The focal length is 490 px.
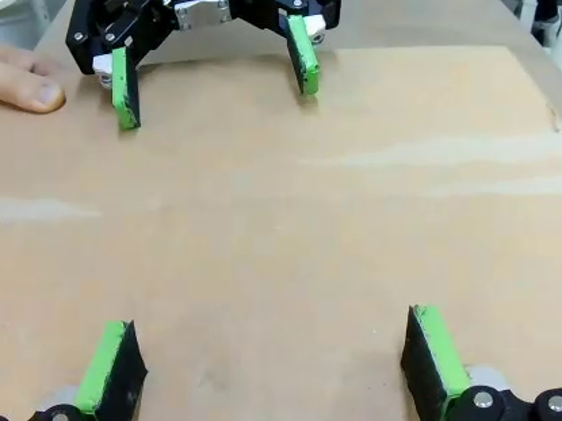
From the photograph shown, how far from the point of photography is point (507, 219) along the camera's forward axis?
18.3cm

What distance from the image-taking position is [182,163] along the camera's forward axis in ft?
0.71

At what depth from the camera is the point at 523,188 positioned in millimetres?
204

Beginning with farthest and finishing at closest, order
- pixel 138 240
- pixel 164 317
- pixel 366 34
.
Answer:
pixel 366 34
pixel 138 240
pixel 164 317

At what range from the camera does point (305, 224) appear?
18.2 centimetres

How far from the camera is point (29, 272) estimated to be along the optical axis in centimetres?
17.4

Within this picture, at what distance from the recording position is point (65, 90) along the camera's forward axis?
263 mm

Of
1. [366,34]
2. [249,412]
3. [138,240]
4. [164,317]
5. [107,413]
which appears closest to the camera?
[107,413]

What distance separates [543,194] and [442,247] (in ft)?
0.22

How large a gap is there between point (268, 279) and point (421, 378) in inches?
2.47

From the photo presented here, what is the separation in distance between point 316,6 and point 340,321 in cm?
16.9

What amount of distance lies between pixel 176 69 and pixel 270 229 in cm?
13.9

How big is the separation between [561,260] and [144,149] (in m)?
0.19

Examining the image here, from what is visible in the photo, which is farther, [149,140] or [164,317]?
[149,140]

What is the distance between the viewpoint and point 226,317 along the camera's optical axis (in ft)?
0.51

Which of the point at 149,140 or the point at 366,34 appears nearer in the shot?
the point at 149,140

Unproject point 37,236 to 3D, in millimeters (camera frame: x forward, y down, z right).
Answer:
(188, 12, -101)

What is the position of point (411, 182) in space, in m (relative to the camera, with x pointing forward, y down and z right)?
(0.207, -0.012, 0.056)

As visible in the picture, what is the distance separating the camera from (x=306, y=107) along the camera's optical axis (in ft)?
0.80

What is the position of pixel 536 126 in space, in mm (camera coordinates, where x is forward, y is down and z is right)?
(234, -42, 136)

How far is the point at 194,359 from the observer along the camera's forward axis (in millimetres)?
145

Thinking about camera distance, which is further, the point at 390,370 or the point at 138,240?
the point at 138,240

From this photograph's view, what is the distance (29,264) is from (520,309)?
184 mm
